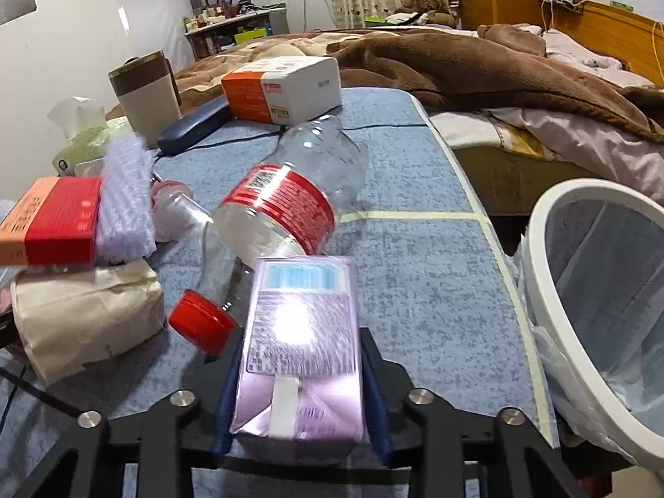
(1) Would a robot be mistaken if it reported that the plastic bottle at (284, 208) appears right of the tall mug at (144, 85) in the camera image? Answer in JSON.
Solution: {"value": "no"}
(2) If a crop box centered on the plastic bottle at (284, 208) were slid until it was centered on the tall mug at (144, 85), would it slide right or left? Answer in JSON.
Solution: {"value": "left"}
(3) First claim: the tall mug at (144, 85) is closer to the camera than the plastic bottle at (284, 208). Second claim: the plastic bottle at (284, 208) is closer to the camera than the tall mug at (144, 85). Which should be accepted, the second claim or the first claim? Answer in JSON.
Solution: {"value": "the second claim"}
